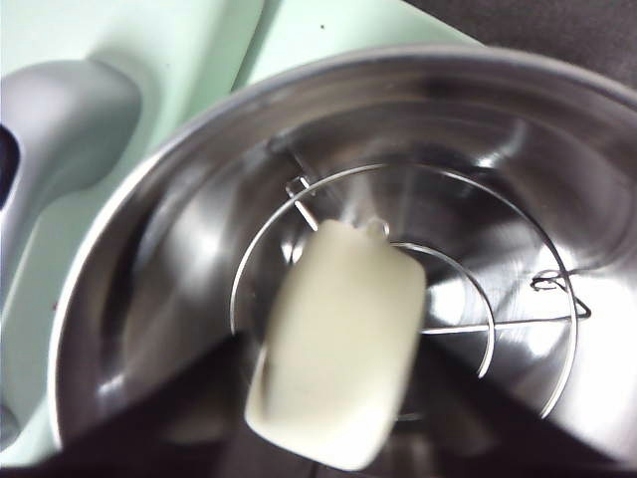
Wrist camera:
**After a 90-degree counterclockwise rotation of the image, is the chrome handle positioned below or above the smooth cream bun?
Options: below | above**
below

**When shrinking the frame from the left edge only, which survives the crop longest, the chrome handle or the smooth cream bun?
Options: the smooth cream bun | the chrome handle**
the smooth cream bun

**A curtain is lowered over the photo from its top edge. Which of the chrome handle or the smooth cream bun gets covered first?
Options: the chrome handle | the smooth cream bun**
the chrome handle

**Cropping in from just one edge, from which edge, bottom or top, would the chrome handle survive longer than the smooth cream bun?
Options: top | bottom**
bottom

